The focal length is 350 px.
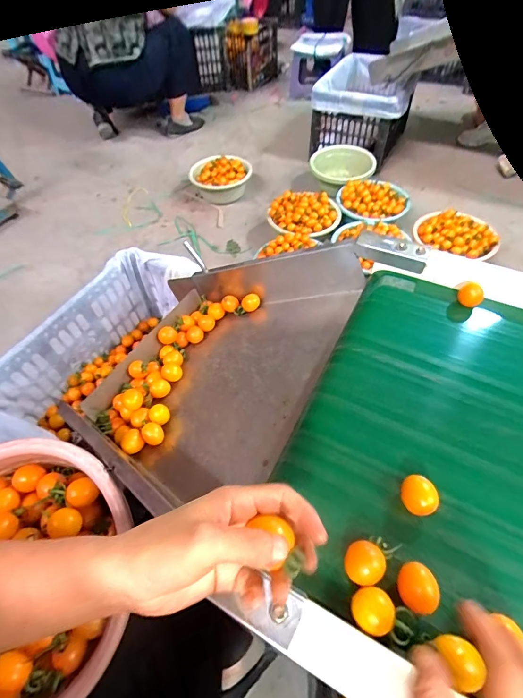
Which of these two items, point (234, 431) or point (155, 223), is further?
point (155, 223)

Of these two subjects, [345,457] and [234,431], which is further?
[234,431]

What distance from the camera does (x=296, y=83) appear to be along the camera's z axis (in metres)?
2.119

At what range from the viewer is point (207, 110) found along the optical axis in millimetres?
2034

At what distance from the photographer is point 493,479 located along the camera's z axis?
32.3cm

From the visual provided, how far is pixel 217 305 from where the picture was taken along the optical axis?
0.647 metres

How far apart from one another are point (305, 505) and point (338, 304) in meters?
0.364

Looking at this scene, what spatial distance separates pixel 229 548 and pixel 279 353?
33.1 cm

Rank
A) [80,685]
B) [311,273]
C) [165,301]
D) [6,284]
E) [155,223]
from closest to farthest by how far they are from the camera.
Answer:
[80,685], [311,273], [165,301], [6,284], [155,223]

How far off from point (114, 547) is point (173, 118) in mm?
2238

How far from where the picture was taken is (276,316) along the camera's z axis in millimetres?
577

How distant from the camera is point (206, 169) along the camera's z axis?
4.890 ft

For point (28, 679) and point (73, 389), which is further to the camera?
point (73, 389)

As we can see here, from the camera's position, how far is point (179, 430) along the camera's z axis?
0.489 m

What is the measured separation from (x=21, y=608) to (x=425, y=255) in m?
0.532

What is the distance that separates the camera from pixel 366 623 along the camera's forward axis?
0.250 meters

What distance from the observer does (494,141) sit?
5.084 ft

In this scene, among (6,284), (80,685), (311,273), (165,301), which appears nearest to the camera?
(80,685)

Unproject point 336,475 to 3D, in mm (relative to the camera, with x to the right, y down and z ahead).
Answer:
(71, 120, 330)

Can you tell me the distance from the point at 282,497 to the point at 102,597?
12.6cm

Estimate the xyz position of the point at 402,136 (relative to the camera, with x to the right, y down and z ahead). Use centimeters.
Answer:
(72.2, -108.3, 177.7)

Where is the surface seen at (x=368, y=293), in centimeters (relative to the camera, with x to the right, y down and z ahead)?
(14.7, -7.6, 47.7)

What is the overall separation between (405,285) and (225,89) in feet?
7.657
